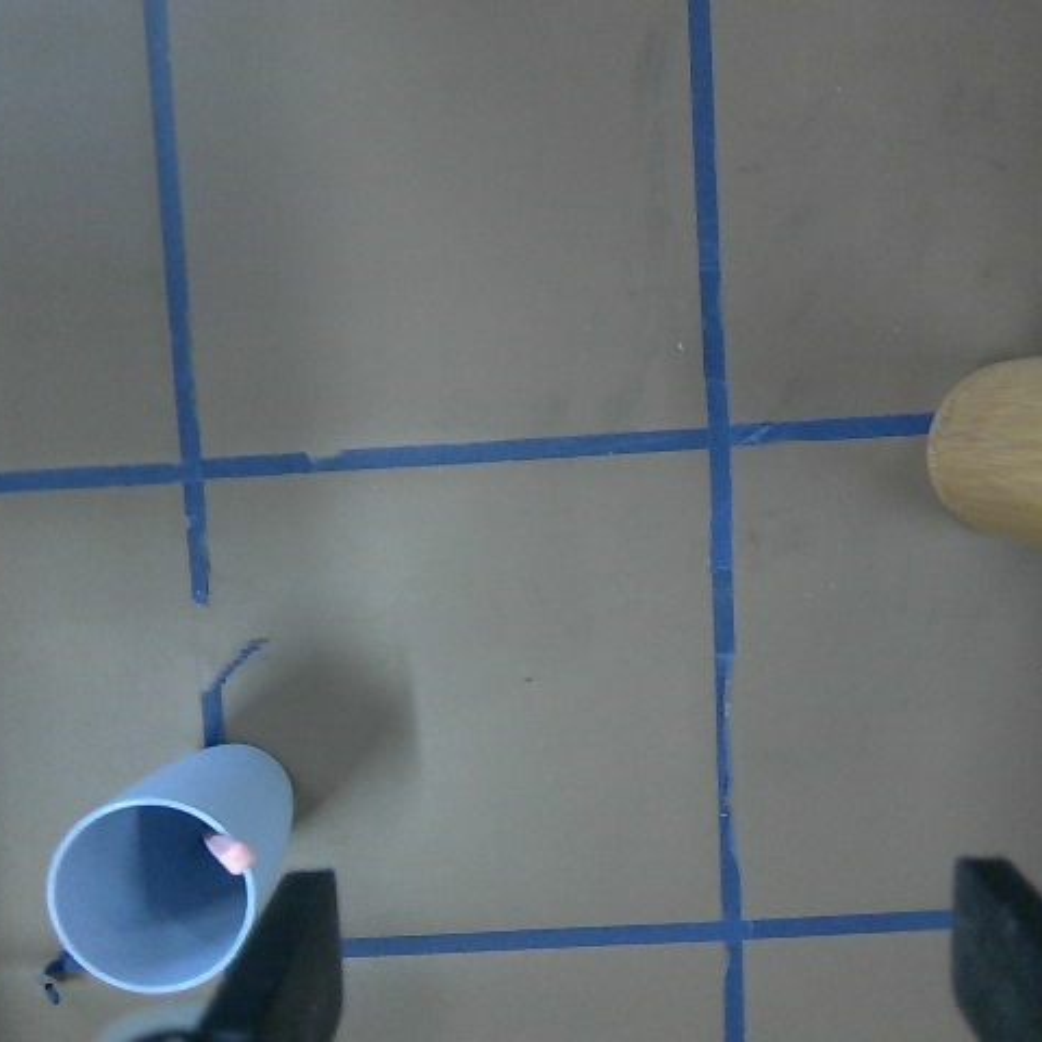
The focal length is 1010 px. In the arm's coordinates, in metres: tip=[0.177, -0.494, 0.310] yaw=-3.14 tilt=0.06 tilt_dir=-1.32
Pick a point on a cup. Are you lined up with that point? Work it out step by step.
Cup: at (166, 869)
Where the gripper would land: (603, 611)
Error right in the picture: about -0.195 m
Error up in the picture: about -0.106 m
Picture right, in the arm's axes = (cos(yaw), sin(yaw)) = (cos(-3.14), sin(-3.14)) = (-1.000, -0.002)
Picture up, in the arm's axes = (-sin(yaw), cos(yaw)) = (0.002, -1.000)
Move = error right * picture right + error up * picture up = -0.195 * (-1.000, -0.002) + (-0.106) * (0.002, -1.000) = (0.195, 0.106) m
Target = tip + move = (0.177, -0.494) + (0.195, 0.106) = (0.372, -0.388) m
Distance to move = sqrt(0.195^2 + 0.106^2) = 0.222 m
Lined up (within 0.02 m)? 0.222 >= 0.02, so no
